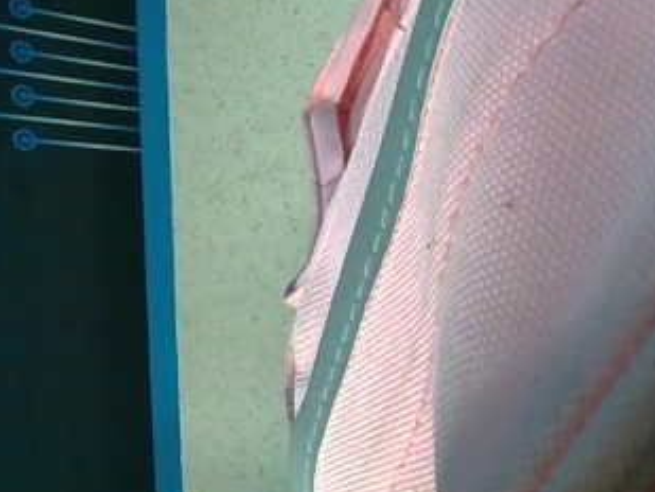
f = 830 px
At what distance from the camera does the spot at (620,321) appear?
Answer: 6.5 cm
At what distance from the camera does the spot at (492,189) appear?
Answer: 8.3 cm
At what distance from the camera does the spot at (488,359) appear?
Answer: 7.8 cm
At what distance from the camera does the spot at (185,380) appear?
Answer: 69.4 cm
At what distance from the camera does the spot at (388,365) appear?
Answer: 11.9 cm
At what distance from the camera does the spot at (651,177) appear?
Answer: 6.7 cm
